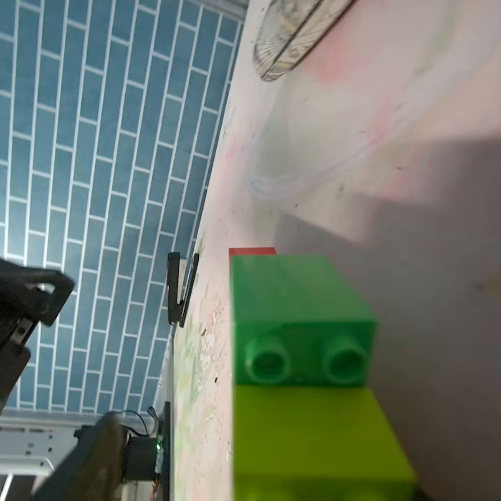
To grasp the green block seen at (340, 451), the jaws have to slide right.
